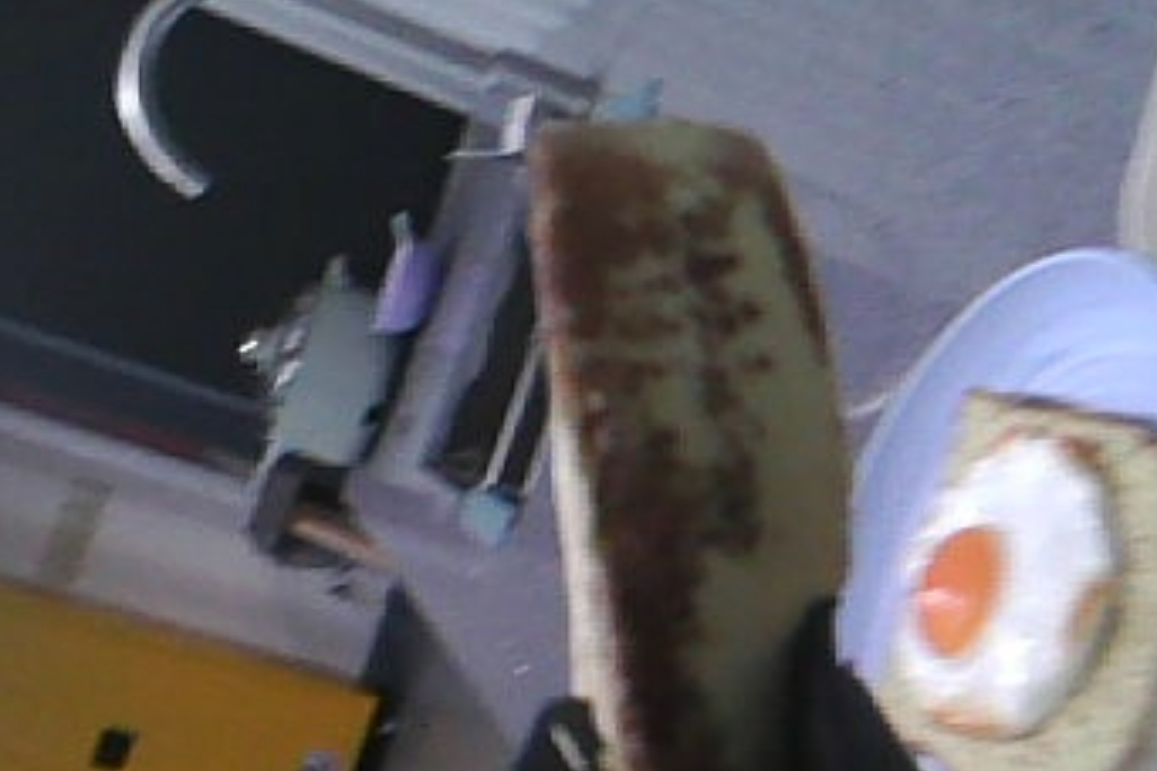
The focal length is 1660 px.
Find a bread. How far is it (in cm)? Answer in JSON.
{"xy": [695, 417], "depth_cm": 10.3}
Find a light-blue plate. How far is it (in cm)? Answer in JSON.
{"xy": [1084, 329], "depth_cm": 47.2}
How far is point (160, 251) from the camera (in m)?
2.194
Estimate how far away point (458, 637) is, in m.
1.218
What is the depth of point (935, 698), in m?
0.449
